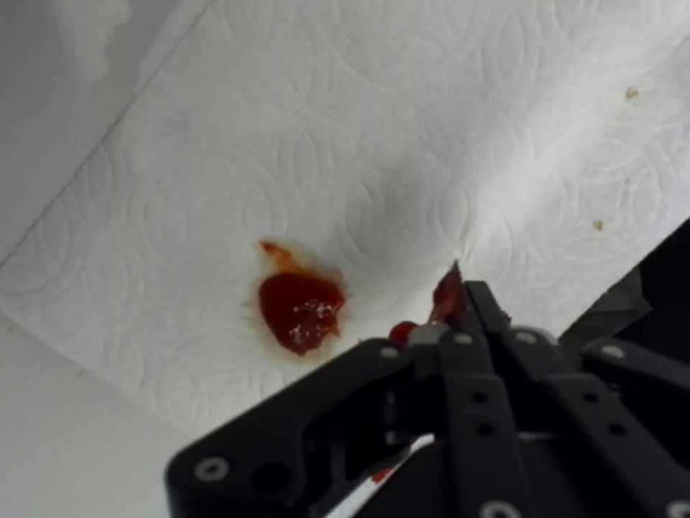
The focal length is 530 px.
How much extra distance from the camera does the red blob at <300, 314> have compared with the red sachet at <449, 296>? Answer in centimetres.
5.5 cm
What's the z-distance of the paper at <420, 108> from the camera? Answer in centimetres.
19.0 cm
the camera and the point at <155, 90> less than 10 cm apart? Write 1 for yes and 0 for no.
0
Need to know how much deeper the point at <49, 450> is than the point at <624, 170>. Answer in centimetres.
3.2 cm
